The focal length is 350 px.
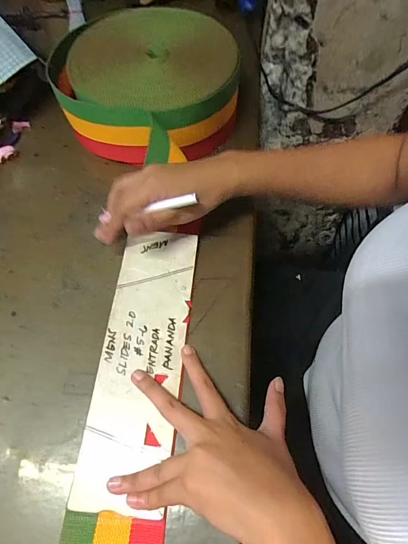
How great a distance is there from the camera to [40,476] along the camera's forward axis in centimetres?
28.4

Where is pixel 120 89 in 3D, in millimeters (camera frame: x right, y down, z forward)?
(-97, -212, 415)

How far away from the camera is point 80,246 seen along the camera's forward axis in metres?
0.399

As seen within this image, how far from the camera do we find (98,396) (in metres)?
0.312

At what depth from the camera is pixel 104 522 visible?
0.268 meters

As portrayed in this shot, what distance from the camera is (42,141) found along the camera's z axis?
1.596 feet

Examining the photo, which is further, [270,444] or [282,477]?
[270,444]

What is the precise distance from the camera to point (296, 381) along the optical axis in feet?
1.465

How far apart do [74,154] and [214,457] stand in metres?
0.402

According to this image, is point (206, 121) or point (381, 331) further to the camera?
point (206, 121)

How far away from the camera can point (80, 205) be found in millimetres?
429

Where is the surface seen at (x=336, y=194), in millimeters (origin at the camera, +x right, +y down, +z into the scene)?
(142, -83, 381)

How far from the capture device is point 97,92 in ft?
1.353

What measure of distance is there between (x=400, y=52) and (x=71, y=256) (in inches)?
18.11

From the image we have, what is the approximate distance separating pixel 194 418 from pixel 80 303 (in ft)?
0.555

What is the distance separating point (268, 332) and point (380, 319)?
28.4cm

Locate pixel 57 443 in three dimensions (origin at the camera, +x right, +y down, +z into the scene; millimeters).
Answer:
(-124, 145, 296)

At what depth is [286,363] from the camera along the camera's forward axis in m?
0.464

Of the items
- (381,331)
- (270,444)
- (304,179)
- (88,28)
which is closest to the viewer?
(381,331)

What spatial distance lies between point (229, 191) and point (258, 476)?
24.8cm

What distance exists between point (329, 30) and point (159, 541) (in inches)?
21.32

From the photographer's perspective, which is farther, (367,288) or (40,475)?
(40,475)

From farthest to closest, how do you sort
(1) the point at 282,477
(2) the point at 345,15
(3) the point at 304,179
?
(2) the point at 345,15, (3) the point at 304,179, (1) the point at 282,477
